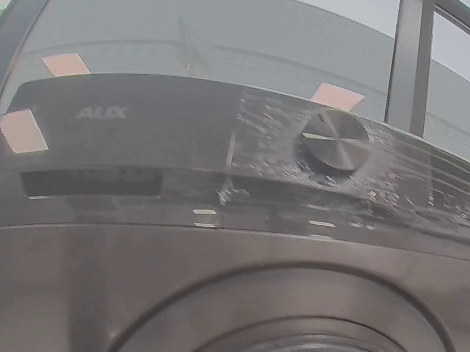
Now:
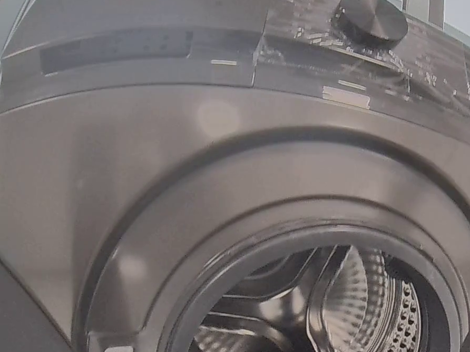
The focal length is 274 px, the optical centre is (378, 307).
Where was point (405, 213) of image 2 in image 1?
[368, 323]
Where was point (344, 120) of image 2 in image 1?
[309, 251]
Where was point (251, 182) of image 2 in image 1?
[226, 310]
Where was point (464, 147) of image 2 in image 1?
[425, 257]
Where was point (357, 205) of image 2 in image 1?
[322, 321]
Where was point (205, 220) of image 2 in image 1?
[188, 343]
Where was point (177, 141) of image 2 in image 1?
[159, 277]
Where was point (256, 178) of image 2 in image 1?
[231, 306]
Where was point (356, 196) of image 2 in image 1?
[321, 314]
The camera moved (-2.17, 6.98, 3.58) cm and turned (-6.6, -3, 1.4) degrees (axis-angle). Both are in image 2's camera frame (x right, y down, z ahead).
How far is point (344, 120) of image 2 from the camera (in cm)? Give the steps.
Same point in image 1: (309, 251)
Lens distortion: too large to triangulate
Depth by eye: about 18.0 cm
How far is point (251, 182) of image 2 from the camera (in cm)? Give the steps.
Same point in image 1: (226, 310)
Lens distortion: too large to triangulate
Depth by eye: about 17.3 cm
